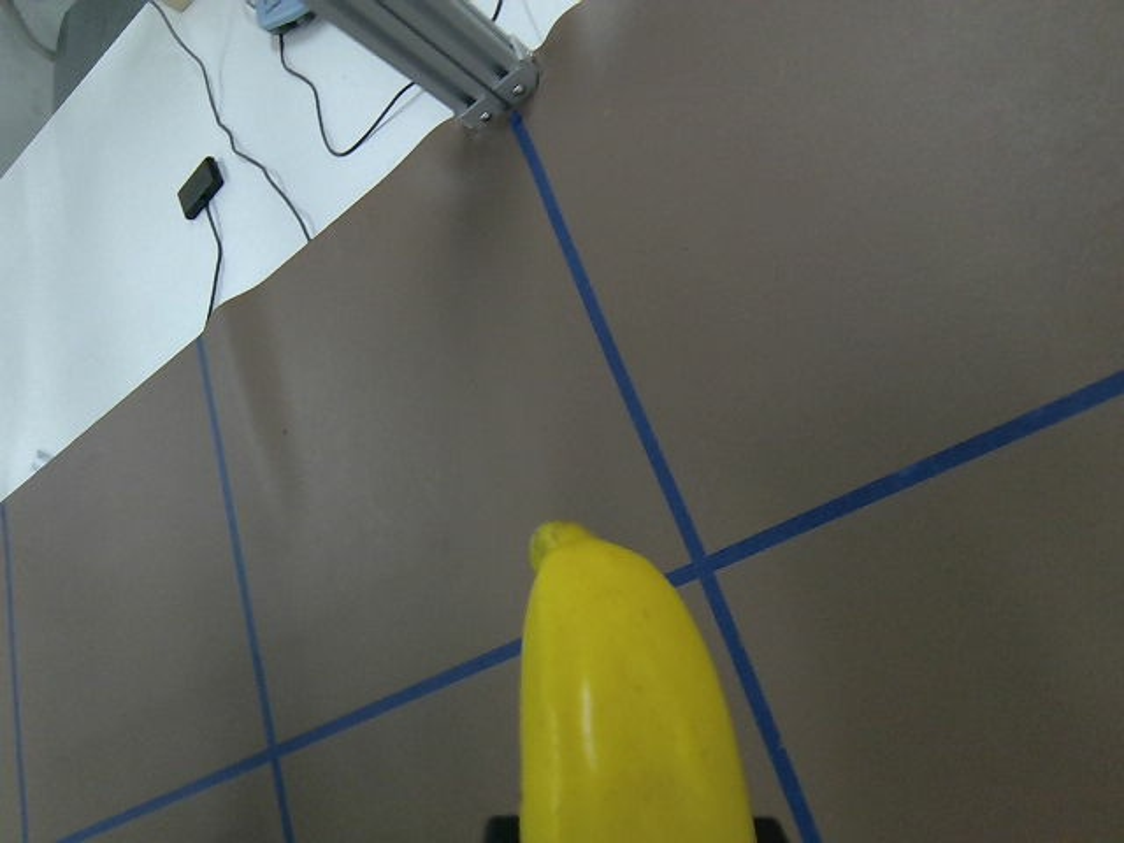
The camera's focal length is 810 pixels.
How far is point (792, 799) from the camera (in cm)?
42.8
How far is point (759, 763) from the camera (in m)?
0.44
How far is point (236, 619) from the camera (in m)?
0.72
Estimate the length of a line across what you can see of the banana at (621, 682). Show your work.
Actual size ≈ 3.7 cm
Edge pixels: (522, 682), (717, 682)
Size in the image = 717 - 522 = 195 px
